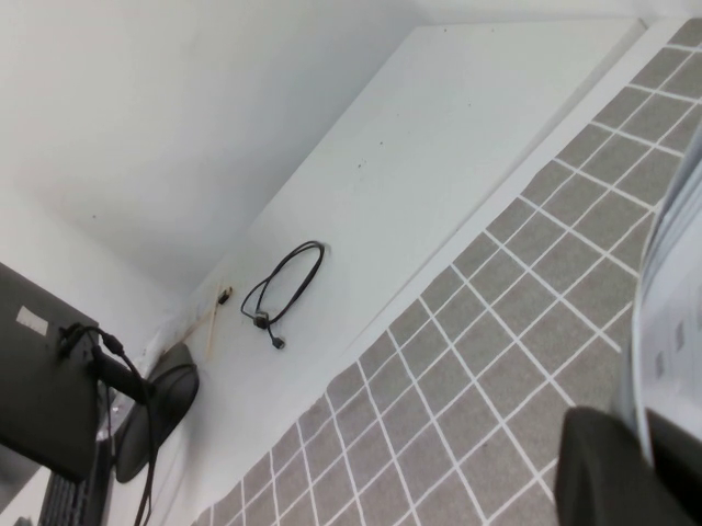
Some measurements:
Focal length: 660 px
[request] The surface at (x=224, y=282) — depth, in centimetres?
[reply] 106.6 cm
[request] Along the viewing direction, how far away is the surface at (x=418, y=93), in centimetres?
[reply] 90.3 cm
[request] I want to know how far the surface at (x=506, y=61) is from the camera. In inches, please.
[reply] 29.3 in
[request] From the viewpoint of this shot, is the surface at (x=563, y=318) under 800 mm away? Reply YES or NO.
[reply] YES
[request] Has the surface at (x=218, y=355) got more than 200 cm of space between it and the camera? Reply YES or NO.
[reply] NO
